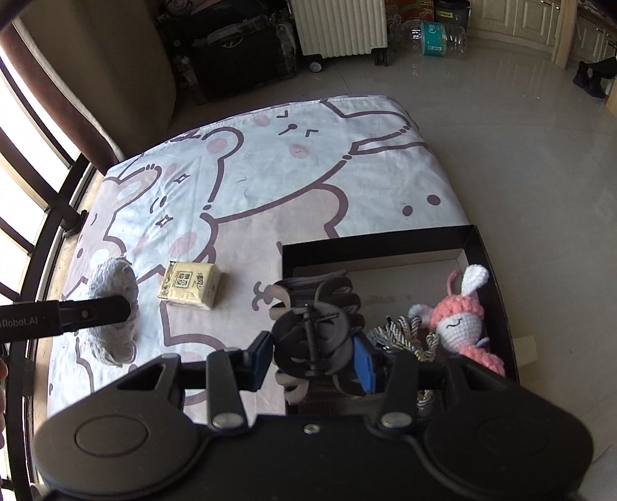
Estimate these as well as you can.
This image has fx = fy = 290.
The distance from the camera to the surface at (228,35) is 771 mm.
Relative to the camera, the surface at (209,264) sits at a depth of 336 mm.
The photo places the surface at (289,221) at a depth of 378 mm.
